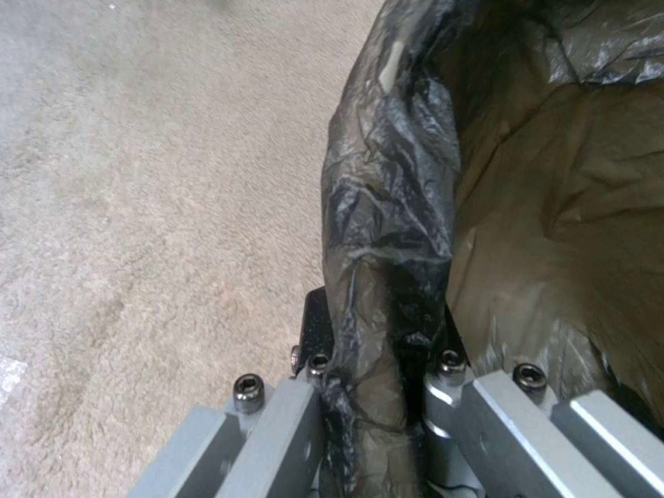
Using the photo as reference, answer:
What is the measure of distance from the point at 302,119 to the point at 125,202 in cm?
17.3

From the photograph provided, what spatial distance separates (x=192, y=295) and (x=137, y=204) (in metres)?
0.09

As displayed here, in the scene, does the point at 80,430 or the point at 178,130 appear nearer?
the point at 80,430

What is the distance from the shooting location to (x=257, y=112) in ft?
1.23

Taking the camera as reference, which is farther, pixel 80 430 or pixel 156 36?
pixel 156 36

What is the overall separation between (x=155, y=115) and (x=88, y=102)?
0.07 metres

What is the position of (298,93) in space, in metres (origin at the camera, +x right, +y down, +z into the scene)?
(-0.034, -0.116, 0.382)

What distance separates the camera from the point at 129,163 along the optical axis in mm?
359

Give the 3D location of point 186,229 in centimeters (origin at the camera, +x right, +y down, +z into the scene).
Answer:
(-13.1, -1.3, 34.5)

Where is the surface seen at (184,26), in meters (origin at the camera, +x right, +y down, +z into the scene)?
(-0.158, -0.178, 0.409)

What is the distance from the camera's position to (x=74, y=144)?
0.36 metres

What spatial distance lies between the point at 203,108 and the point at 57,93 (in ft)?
0.46

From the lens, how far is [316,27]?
40.7cm

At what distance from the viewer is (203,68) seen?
0.39m

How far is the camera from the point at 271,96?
0.38 m

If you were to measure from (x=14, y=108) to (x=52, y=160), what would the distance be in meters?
0.06

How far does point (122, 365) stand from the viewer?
303 mm

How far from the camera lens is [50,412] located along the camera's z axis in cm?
28.6

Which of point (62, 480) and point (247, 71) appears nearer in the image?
point (62, 480)

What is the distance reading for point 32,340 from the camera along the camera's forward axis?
303 mm

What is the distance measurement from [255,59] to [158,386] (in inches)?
9.94
